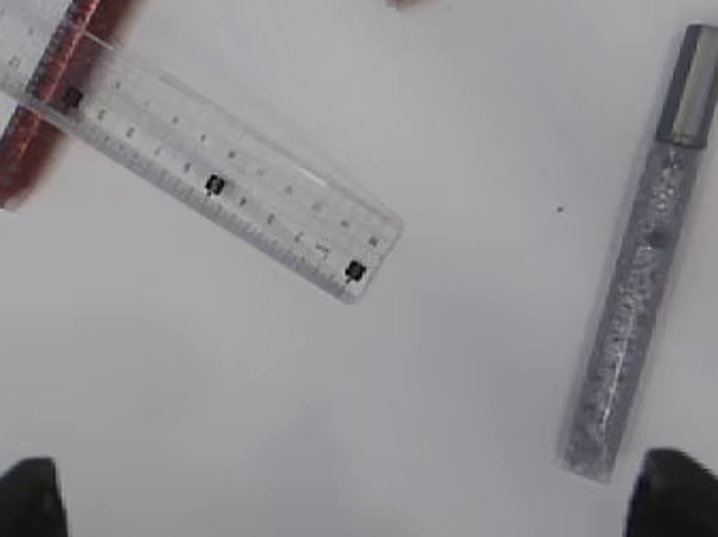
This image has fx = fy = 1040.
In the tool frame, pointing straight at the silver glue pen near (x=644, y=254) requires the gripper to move down.
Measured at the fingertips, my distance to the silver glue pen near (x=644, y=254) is 18.8 centimetres.
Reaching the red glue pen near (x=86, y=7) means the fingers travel 7.1 centimetres to the left, 1.4 centimetres up and 21.8 centimetres forward.
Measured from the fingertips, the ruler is 21.4 centimetres away.
